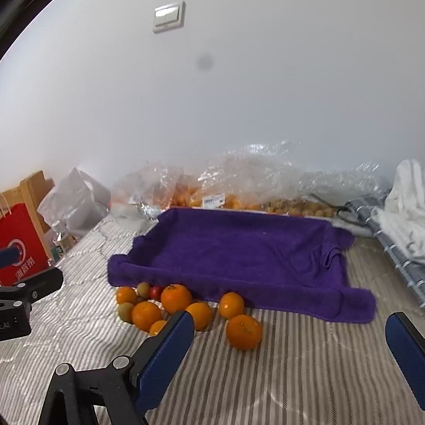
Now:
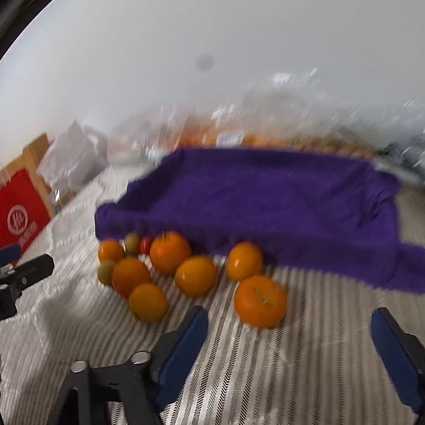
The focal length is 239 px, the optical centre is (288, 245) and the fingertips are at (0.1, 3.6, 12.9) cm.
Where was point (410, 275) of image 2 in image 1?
[352, 311]
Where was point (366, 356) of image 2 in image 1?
[319, 367]
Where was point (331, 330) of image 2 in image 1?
[293, 350]
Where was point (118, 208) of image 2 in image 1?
[128, 261]
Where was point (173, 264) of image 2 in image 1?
[179, 307]
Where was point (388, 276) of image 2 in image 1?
[335, 313]
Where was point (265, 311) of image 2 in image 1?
[247, 337]
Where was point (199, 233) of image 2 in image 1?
[198, 285]
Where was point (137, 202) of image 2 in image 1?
[142, 256]
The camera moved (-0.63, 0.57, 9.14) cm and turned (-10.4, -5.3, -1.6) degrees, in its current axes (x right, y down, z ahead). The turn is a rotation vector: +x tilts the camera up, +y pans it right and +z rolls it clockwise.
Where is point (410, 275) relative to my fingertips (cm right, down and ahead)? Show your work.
Match in image 1: (352, 311)
Lens distortion: too large to triangulate
Depth ≈ 20.3 cm
Right of the camera ≈ 11.4 cm
Down from the camera ≈ 2.8 cm
Offset = (right, down, depth) - fingertips = (11.4, 2.8, 20.3) - (0.1, 3.6, 12.9) = (11.3, -0.8, 7.4) cm
Between the fingers? no
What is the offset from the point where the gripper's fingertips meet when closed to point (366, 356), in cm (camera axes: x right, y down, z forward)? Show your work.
Match in image 1: (319, 367)
Lens distortion: too large to triangulate
Depth ≈ 16.3 cm
Right of the camera ≈ 6.0 cm
Down from the camera ≈ 8.5 cm
Offset = (right, down, depth) - fingertips = (6.0, 8.5, 16.3) - (0.1, 3.6, 12.9) = (5.9, 4.9, 3.4) cm
Between the fingers? no
